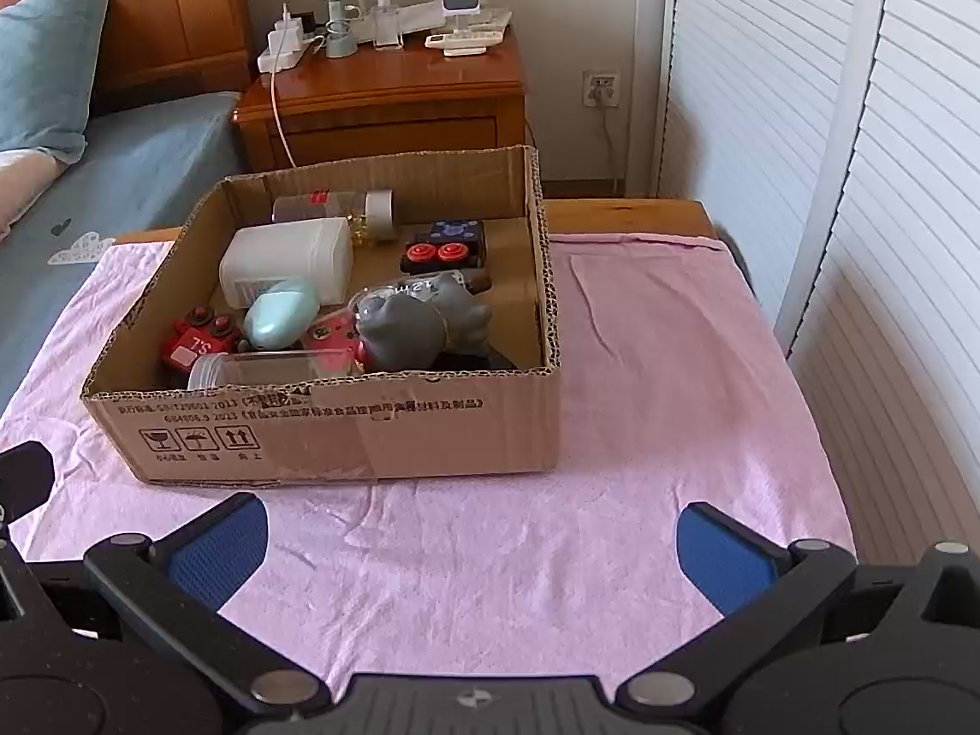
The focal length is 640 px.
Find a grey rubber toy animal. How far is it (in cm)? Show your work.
Position in the image: (426, 318)
Endpoints: (361, 340), (488, 306)
Size in pixels = sqrt((488 - 361)^2 + (340 - 306)^2) = 131 px
Physical size ≈ 7.1 cm
Depth = focal length * physical size / size in pixels = 640 * 7.1 / 131 = 34.7 cm
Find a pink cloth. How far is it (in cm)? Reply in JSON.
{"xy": [555, 573], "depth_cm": 29.4}
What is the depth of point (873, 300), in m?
0.531
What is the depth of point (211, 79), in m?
1.048
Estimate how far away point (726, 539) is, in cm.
10.8
